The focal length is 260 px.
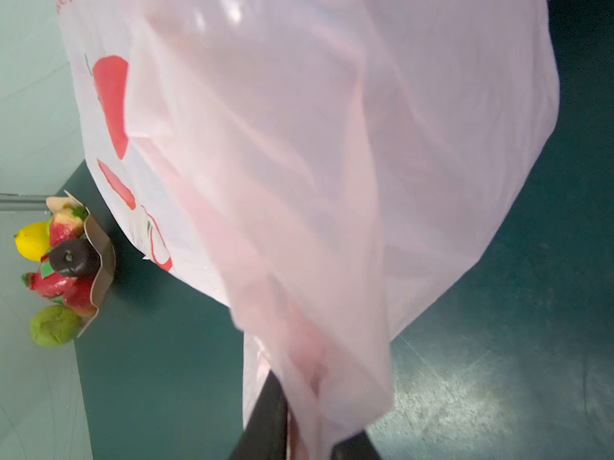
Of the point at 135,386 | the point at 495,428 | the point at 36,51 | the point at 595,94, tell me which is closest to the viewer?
the point at 595,94

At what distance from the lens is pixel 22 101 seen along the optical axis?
15.97 inches

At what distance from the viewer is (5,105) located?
40.1 centimetres

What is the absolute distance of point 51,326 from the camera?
42.9 centimetres

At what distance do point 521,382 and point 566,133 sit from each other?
166mm

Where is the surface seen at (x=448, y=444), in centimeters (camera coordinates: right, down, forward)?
(11.6, 16.6, 21.9)

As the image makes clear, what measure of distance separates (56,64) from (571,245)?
2.101ft

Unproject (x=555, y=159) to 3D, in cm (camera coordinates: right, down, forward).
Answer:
(16.8, -4.5, 17.7)

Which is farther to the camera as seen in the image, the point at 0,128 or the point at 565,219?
the point at 0,128

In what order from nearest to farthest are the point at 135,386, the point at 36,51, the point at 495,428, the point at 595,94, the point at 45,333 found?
the point at 595,94, the point at 495,428, the point at 36,51, the point at 45,333, the point at 135,386

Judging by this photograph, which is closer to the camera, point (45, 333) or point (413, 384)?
point (413, 384)

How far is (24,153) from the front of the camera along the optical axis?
20.00 inches

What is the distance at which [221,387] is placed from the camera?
14.55 inches

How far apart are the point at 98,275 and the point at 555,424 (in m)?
0.575

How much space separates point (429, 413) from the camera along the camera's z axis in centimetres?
22.4

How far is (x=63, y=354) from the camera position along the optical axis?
2.077 feet

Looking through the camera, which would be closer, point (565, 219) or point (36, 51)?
point (565, 219)

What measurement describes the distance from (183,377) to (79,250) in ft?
0.822

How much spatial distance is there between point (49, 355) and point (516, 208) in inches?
36.70

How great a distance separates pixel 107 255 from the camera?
1.446ft

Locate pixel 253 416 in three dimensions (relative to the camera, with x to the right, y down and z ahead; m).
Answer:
(-0.013, 0.043, 0.064)

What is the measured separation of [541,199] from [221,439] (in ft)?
1.510

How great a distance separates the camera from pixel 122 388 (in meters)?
0.540
